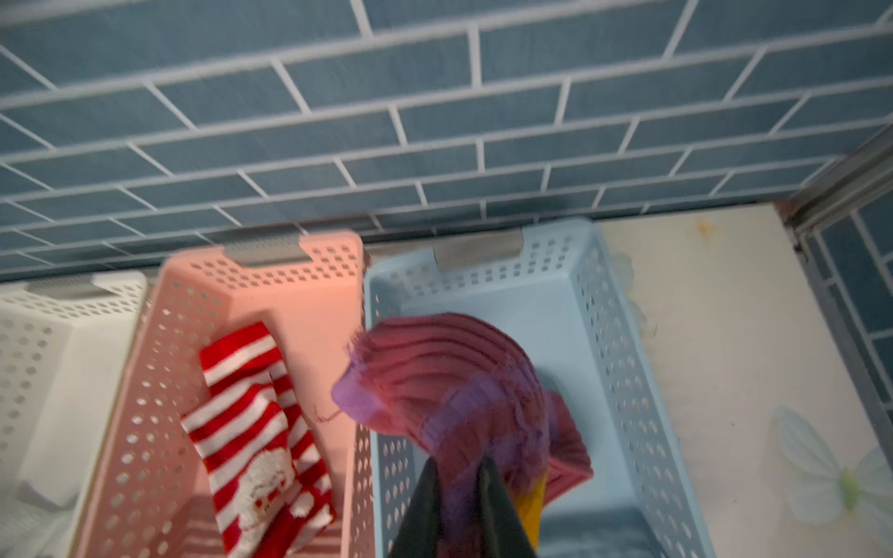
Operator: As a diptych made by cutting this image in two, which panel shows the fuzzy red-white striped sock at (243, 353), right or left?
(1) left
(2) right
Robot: (1)
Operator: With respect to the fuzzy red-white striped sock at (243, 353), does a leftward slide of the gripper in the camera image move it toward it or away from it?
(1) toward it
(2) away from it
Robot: (1)
